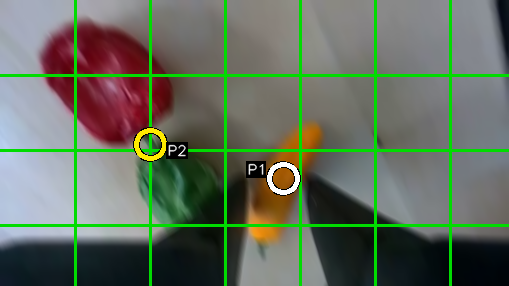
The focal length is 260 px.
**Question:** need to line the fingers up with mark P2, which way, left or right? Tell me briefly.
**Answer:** Confirmed: left.

